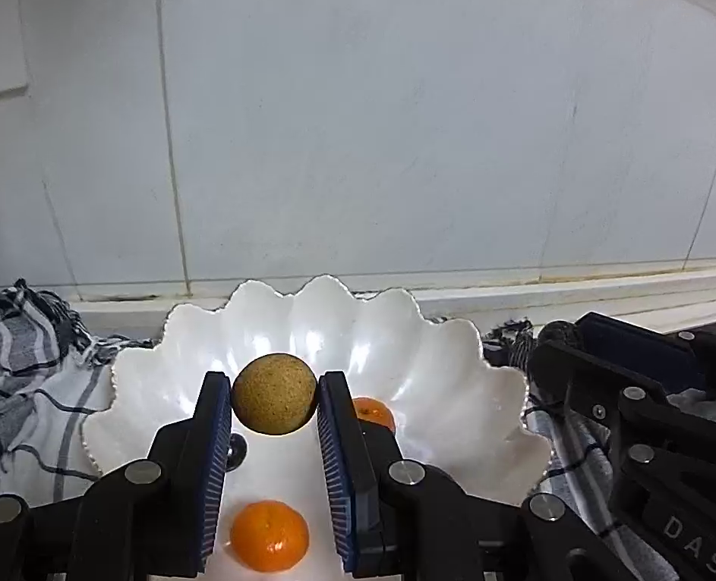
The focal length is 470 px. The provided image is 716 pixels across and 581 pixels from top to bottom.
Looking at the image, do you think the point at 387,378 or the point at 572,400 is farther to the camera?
the point at 387,378

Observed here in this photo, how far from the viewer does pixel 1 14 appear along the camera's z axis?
0.215 m

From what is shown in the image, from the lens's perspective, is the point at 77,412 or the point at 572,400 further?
the point at 77,412

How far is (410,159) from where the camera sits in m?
0.359

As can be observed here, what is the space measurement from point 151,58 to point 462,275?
0.325 m

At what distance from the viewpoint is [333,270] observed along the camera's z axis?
40.5 centimetres

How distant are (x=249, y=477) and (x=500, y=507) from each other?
0.251 metres

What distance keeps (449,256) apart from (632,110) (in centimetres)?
23.6

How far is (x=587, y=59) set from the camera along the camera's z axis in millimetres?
332

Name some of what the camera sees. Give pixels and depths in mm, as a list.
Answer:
- speckled tan-brown fruit [275,394]: 113 mm
- scalloped white bowl [439,350]: 363 mm
- checked cloth [29,419]: 281 mm

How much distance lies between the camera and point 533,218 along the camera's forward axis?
16.34 inches

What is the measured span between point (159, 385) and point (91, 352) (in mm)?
93

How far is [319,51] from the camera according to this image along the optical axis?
296mm

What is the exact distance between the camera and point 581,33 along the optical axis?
0.318 meters

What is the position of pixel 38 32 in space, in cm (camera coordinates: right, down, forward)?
(-21.9, -18.5, 23.5)

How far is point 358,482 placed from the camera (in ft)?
0.267

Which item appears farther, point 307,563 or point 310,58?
point 310,58

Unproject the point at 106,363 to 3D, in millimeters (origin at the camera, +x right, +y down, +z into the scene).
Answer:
(-216, 67, 361)
